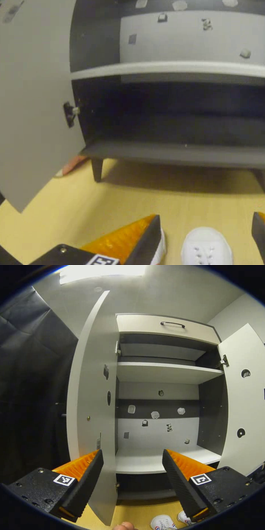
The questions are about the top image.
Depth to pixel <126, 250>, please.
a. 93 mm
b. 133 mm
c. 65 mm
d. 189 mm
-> a
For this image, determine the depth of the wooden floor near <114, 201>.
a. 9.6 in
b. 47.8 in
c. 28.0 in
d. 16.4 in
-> d
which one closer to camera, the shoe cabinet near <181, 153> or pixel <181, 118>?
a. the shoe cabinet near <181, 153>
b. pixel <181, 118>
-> a
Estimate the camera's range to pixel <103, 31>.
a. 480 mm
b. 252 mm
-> a
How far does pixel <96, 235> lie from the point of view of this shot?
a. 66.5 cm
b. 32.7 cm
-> b
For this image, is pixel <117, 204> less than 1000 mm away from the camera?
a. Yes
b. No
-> a
